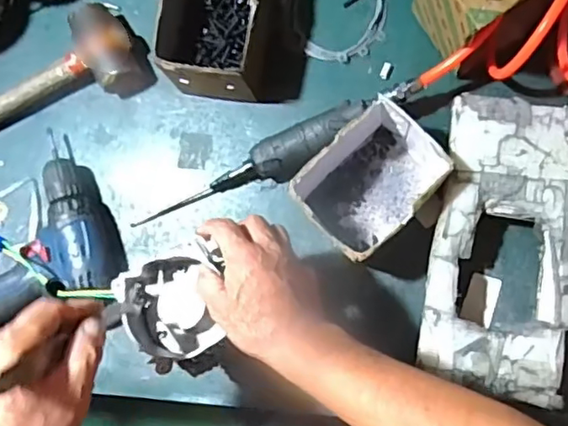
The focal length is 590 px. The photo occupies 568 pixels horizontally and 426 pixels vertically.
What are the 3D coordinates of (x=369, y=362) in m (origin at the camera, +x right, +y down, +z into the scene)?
(0.062, 0.108, 0.420)

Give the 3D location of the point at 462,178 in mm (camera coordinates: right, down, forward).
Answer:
(189, -37, 607)

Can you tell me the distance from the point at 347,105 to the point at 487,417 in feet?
1.264

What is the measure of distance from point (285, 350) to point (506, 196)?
0.993 ft

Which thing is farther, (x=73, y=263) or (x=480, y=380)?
(x=73, y=263)

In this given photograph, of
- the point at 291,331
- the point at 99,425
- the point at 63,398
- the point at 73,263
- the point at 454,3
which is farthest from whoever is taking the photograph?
the point at 99,425

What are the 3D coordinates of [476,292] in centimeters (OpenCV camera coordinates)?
(22.0, 9.1, 65.0)

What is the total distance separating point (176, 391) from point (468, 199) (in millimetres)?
396

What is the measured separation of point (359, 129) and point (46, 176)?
0.359m

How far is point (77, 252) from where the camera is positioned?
68.1 centimetres

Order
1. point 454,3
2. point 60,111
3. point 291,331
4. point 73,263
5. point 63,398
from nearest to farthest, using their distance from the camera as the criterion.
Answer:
1. point 63,398
2. point 291,331
3. point 454,3
4. point 73,263
5. point 60,111

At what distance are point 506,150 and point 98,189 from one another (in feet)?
1.556

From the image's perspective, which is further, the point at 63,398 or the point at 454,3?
the point at 454,3

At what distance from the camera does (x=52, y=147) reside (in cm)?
73.4

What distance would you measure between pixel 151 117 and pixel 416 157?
1.055 feet

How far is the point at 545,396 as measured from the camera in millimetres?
570

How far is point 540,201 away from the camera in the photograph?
59.3cm

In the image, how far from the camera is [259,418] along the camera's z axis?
124.3 centimetres

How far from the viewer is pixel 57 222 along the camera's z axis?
0.684m

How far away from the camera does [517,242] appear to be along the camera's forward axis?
2.121 feet

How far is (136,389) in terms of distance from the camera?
2.346ft

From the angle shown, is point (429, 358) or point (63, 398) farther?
point (429, 358)

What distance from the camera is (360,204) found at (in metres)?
0.679
